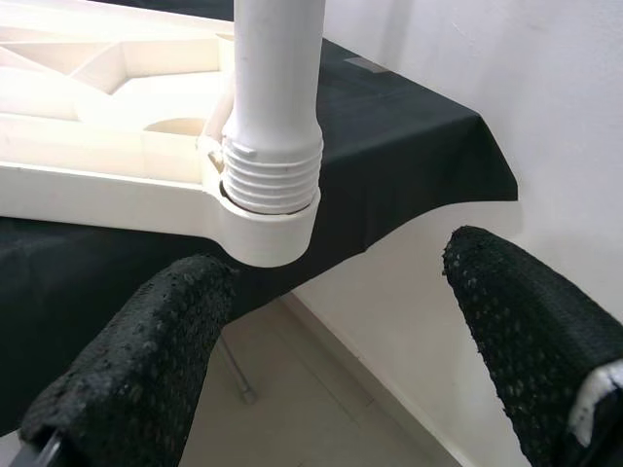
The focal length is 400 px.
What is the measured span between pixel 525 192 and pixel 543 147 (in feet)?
0.188

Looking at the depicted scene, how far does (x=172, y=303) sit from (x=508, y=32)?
0.509 metres

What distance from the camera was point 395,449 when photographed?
81.2 cm

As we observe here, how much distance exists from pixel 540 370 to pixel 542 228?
0.479 m

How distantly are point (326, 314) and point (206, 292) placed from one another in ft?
2.896

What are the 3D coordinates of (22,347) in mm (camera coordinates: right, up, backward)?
(-170, -67, -227)

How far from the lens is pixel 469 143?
43.5 centimetres

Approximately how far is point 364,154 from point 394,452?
714 mm

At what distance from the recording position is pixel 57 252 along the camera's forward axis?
21.7 cm

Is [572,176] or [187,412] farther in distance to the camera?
[572,176]

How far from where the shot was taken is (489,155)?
1.459 feet

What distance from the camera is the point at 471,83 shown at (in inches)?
19.49

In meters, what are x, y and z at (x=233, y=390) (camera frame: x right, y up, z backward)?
(-0.174, -0.335, -0.834)

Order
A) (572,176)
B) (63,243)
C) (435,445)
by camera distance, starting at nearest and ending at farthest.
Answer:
(63,243) → (572,176) → (435,445)

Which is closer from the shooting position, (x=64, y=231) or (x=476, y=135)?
(x=64, y=231)

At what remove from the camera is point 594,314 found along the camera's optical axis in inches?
2.50

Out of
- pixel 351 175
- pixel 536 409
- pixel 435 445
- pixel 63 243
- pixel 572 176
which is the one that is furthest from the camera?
pixel 435 445

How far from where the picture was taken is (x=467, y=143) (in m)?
0.434

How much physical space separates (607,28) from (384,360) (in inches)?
26.91

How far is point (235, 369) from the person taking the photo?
853mm

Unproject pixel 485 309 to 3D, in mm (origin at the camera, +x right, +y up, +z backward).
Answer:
(35, -16, -81)

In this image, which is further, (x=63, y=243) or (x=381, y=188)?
(x=381, y=188)

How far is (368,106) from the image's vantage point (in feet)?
1.386
